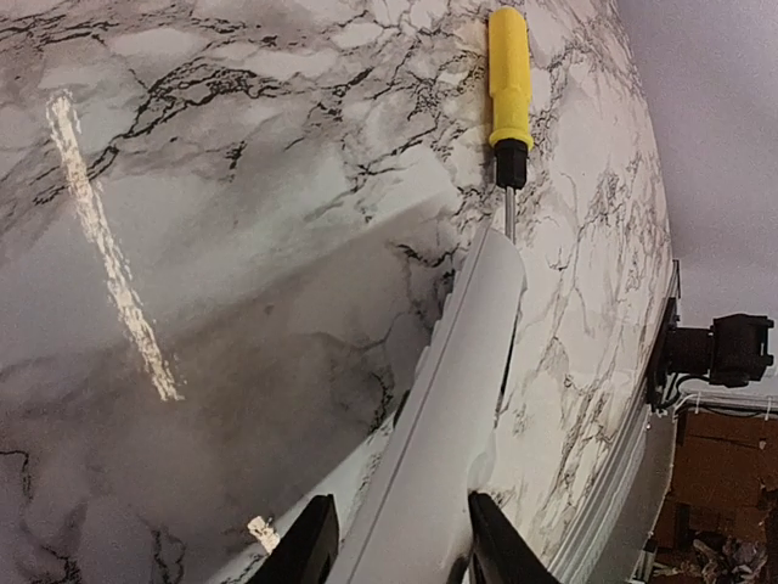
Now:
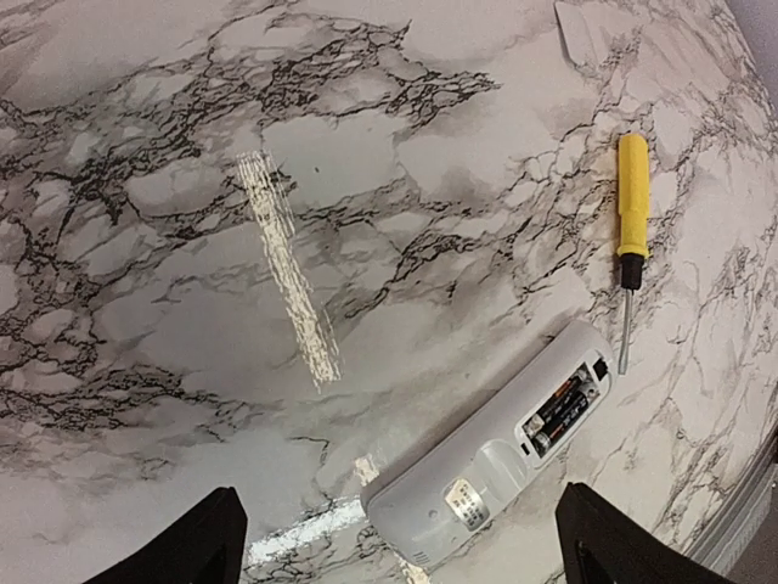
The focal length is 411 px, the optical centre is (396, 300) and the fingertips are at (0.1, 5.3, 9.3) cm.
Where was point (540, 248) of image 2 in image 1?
[384, 113]
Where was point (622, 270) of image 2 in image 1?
[497, 164]
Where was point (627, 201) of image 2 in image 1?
[504, 78]
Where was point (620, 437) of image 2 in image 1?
[507, 392]
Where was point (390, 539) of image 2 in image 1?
out of view
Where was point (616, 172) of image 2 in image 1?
[486, 47]
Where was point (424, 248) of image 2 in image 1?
[191, 85]
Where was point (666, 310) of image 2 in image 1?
[546, 227]
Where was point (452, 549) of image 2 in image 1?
out of view
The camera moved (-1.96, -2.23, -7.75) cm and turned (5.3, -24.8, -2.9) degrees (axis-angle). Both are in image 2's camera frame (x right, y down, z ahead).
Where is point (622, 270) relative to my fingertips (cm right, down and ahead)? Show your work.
Match in image 1: (497, 164)
Lens distortion: too large to triangulate
Estimated depth ≈ 20.6 cm
Right of the camera ≈ 12.7 cm
Down from the camera ≈ -1.7 cm
From the fingertips = (right, down, depth) - fingertips = (12.7, -1.7, 20.6) - (0.1, 5.3, 9.3) = (12.6, -7.0, 11.3) cm
If I closed now, would that point be between the fingertips? no
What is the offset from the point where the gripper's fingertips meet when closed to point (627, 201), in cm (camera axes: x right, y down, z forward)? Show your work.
Match in image 1: (504, 78)
Lens distortion: too large to triangulate
Estimated depth ≈ 20.9 cm
Right of the camera ≈ 13.5 cm
Down from the camera ≈ -5.8 cm
From the fingertips = (right, down, depth) - fingertips = (13.5, -5.8, 20.9) - (0.1, 5.3, 9.3) = (13.4, -11.1, 11.6) cm
If I closed now, would that point be between the fingertips? no
